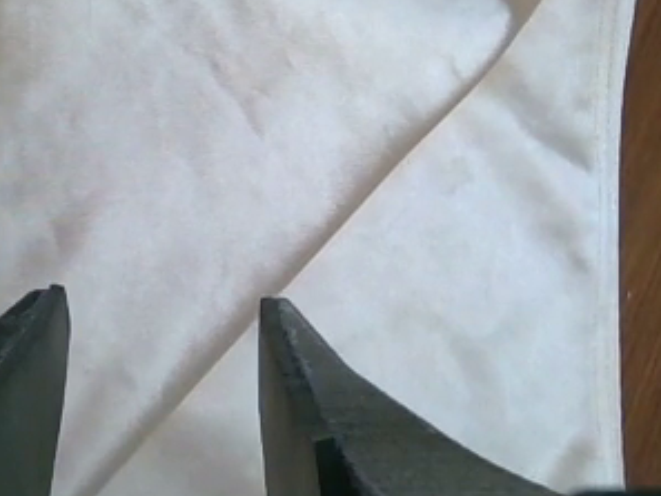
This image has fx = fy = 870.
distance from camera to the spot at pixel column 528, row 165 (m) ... 0.315
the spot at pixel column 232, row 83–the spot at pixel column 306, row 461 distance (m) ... 0.183
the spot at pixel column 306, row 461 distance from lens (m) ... 0.086
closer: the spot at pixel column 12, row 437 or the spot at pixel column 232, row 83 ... spot at pixel column 12, row 437
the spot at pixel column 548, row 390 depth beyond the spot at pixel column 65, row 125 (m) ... 0.092
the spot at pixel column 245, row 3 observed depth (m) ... 0.256
